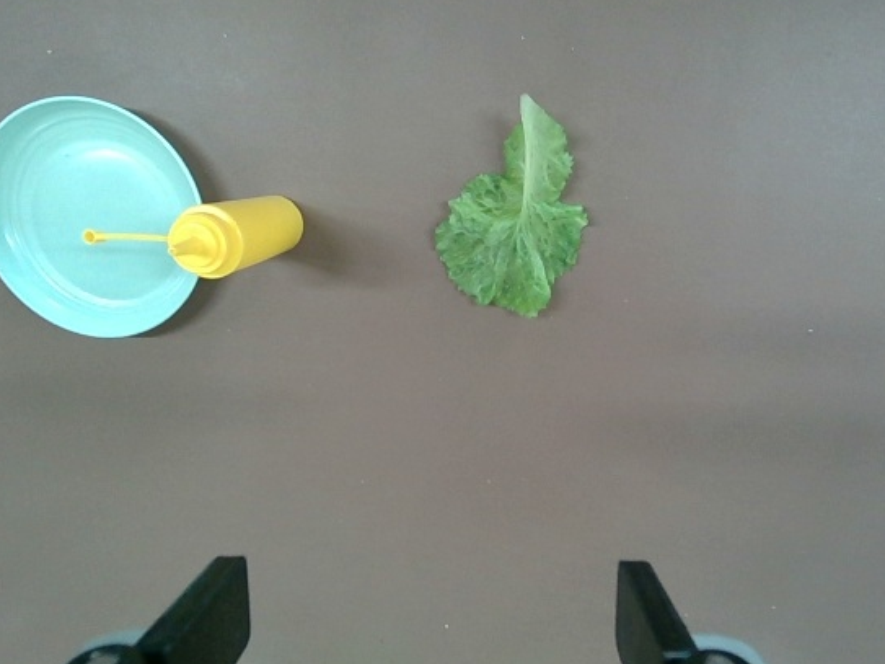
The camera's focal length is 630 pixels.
Query: fingers -> the lettuce leaf: lateral, vertical, depth? [millimeters] Answer in a sentence.
Result: 44 millimeters to the right, 120 millimeters up and 368 millimeters forward to get there.
